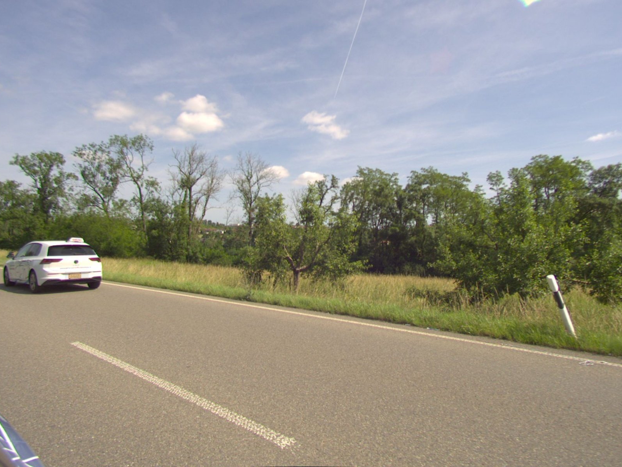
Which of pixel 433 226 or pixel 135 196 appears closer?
pixel 433 226

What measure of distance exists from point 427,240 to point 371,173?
12354mm

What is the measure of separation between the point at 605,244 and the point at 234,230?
4690 cm

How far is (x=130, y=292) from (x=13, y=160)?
84.6 metres

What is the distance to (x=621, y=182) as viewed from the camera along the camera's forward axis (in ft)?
153

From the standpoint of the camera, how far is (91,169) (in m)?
65.7

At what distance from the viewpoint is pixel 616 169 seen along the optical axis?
150ft

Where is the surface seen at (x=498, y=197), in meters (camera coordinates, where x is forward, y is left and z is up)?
(51.78, -24.87, 4.57)

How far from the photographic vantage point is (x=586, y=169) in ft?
155

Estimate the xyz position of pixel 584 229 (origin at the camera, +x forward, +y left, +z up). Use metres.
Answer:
(11.48, -8.03, 0.12)

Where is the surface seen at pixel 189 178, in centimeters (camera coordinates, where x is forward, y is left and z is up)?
(5379, 1689, 749)

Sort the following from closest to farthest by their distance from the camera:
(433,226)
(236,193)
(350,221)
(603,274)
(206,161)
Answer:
(603,274) < (350,221) < (433,226) < (236,193) < (206,161)

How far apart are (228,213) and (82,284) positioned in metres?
51.6

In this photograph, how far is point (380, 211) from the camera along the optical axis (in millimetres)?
53323

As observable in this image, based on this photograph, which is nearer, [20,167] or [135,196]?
[135,196]

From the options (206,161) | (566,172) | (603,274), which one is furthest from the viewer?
(206,161)

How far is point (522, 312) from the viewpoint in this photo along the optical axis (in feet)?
40.1

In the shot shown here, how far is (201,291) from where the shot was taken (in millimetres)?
10891

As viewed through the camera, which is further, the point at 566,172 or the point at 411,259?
the point at 411,259

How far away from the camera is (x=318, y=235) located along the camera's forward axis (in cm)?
1798

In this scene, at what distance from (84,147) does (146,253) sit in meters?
24.9

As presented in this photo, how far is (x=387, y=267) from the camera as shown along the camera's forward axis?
53.9 meters

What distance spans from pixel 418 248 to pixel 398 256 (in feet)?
10.2
